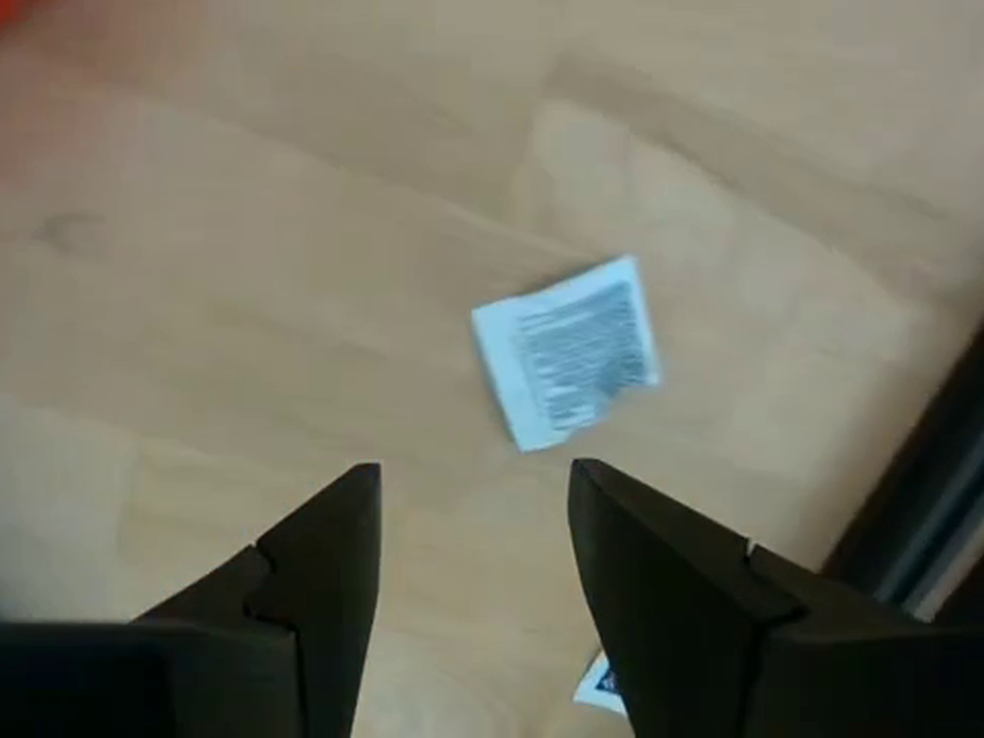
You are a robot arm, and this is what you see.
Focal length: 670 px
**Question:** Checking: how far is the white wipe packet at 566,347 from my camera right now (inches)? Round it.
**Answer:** It's roughly 8 inches from the lens.

